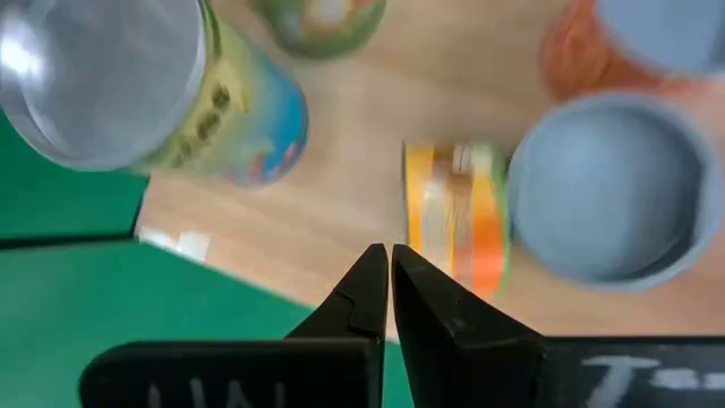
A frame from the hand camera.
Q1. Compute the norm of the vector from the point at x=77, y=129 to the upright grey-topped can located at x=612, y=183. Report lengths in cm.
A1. 17.3cm

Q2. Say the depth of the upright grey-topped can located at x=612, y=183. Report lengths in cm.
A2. 12.5cm

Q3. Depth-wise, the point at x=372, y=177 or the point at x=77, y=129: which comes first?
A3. the point at x=77, y=129

